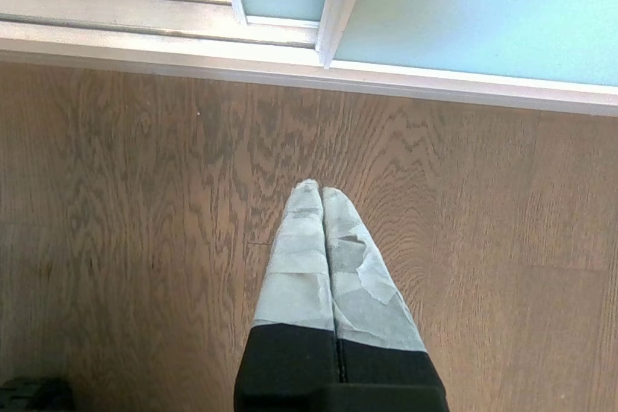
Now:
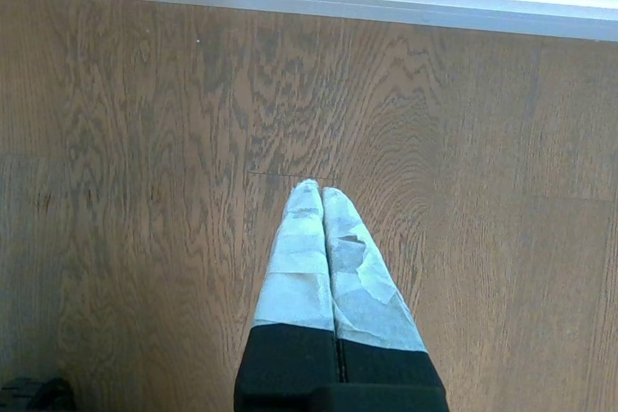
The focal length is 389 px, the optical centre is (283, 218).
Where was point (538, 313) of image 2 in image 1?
[532, 378]
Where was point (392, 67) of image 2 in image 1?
[391, 140]
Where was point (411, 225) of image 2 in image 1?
[408, 294]
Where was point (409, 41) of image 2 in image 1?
[408, 115]
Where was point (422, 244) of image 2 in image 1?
[419, 312]
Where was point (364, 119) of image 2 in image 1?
[363, 191]
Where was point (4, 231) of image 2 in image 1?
[6, 298]
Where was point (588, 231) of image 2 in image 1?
[582, 300]
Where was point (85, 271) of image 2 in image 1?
[86, 337]
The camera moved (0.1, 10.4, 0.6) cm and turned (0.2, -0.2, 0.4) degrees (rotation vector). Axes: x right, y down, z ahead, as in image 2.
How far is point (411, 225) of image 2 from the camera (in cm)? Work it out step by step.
Match in image 1: (408, 294)
Lens distortion: small
With the camera's turn undone = (408, 294) rotated by (-0.2, 0.2, -0.4) degrees = (410, 295)
Parallax in y = 295 - 225 = 70 px
Pixels from centre = 295 - 218 = 77 px
Depth = (focal length * move down - pixels from centre * move ahead) / parallax = (389 * 10.4 - 77 * 0.6) / 70 = (4045.6 - 46.2) / 70 = 3999.4 / 70 = 57.1 cm
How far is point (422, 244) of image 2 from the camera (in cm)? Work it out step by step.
Match in image 1: (419, 312)
Lens distortion: small
With the camera's turn undone = (419, 312) rotated by (-0.2, 0.2, -0.4) degrees = (421, 313)
Parallax in y = 313 - 244 = 69 px
Pixels from centre = 313 - 218 = 95 px
Depth = (focal length * move down - pixels from centre * move ahead) / parallax = (389 * 10.4 - 95 * 0.6) / 69 = (4045.6 - 57) / 69 = 3988.6 / 69 = 57.8 cm
